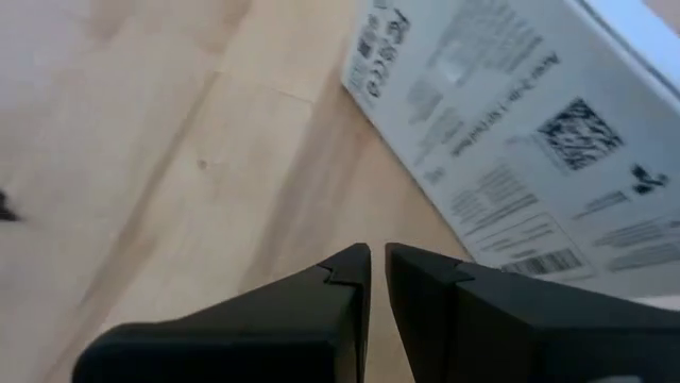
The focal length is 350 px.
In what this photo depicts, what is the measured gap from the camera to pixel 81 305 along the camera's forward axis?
0.111 m

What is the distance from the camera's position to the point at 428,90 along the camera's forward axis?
10.4cm

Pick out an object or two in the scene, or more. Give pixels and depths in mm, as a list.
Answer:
- packet [510,139]: 88 mm

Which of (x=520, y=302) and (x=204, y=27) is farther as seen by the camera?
(x=204, y=27)

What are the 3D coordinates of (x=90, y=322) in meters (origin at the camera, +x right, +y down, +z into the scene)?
(-0.081, 0.041, 0.110)

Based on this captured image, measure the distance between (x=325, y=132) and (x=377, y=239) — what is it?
0.159 ft

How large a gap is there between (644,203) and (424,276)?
1.83 inches

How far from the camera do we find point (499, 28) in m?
0.075

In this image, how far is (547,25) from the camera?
6.7 centimetres

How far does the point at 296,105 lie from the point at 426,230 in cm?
7.3

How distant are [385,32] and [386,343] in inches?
4.00

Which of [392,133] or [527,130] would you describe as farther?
[392,133]

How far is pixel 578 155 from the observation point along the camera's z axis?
0.246ft

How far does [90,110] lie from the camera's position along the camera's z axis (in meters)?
0.134

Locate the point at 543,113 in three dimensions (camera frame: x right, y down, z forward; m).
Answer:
(0.045, -0.018, 0.077)

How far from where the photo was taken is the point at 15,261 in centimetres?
11.4

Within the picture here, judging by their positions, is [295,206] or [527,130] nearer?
[527,130]

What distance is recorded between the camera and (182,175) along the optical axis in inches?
5.09
